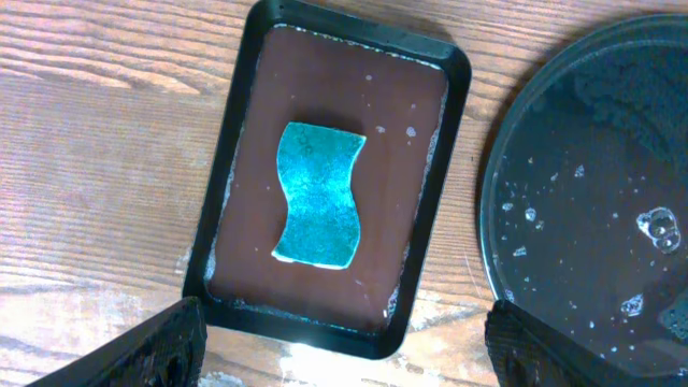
the spot at x=49, y=140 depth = 31 cm
the spot at x=548, y=59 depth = 33 cm
the spot at x=368, y=210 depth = 32 cm
the spot at x=142, y=55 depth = 31 cm
the spot at x=445, y=240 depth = 33 cm
the spot at x=407, y=264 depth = 32 cm
dist the spot at x=368, y=210 to the spot at x=396, y=77 = 12 cm
